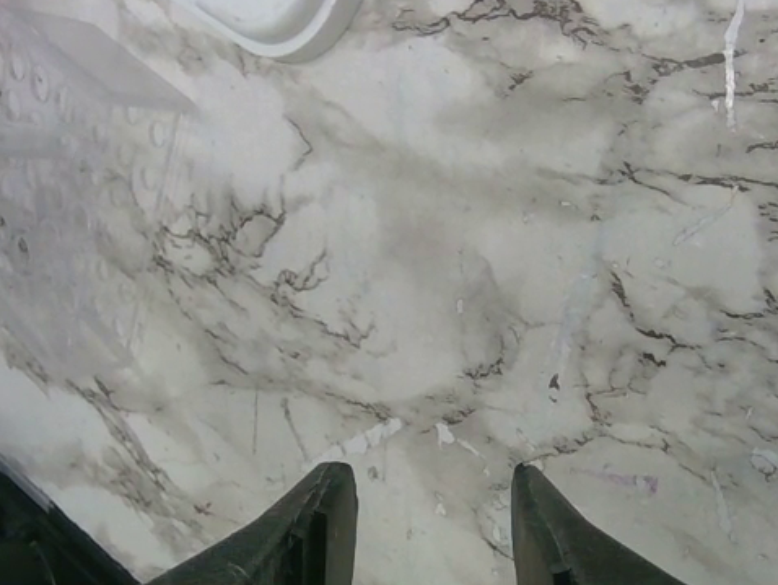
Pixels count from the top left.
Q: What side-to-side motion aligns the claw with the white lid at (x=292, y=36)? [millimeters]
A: left: 47 mm
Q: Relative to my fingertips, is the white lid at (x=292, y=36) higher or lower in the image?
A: higher
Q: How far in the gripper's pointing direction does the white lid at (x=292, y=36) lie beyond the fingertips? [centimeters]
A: around 15 cm
